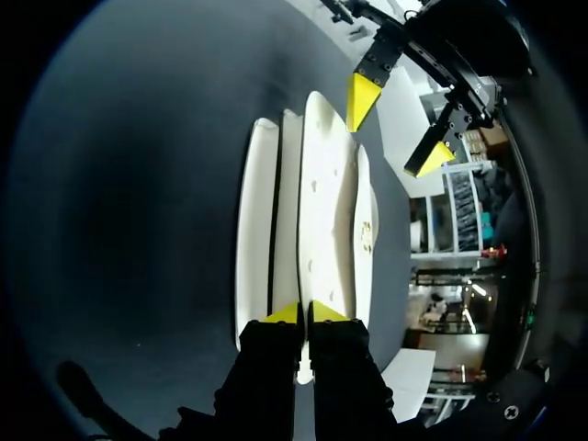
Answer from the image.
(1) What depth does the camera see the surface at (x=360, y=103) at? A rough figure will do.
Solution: Approximately 0.10 metres.
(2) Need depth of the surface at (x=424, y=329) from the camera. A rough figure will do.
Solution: Approximately 3.09 metres.
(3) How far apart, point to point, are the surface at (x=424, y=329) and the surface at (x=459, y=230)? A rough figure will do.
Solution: Approximately 2.48 metres.
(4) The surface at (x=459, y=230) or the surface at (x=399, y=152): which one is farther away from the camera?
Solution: The surface at (x=459, y=230).
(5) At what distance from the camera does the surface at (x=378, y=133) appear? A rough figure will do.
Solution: Approximately 0.44 metres.
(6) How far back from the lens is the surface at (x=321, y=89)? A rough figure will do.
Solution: Approximately 0.24 metres.
